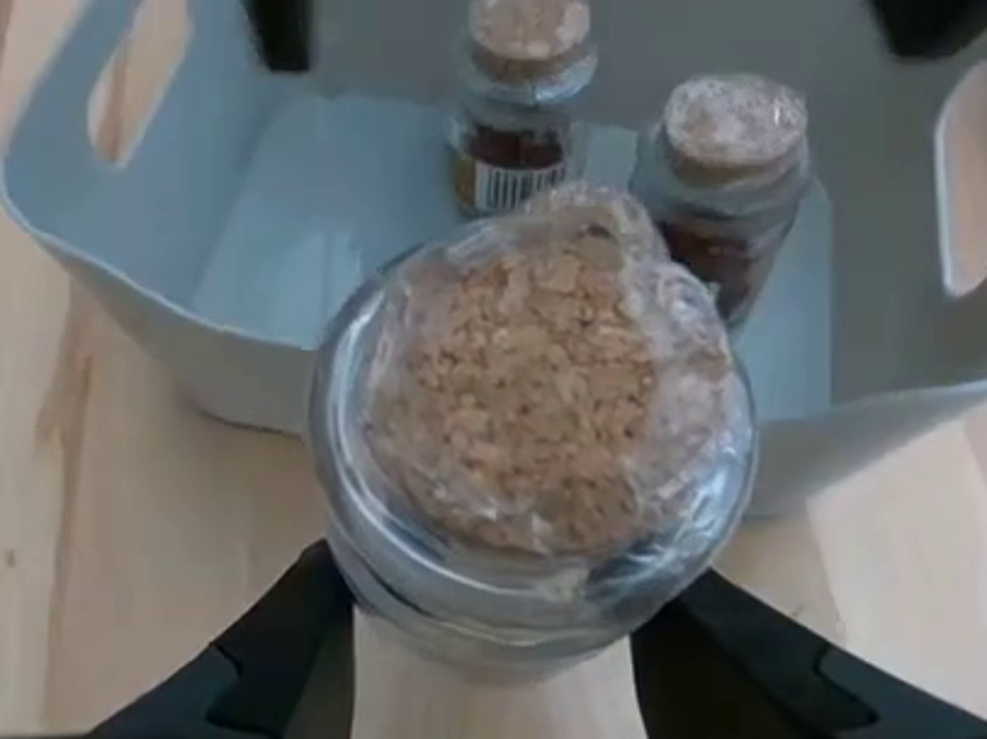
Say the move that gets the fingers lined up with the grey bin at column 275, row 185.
5.8 cm left and 4.4 cm up, roughly.
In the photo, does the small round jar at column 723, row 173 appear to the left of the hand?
No
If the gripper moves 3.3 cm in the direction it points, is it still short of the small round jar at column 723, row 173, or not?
Yes
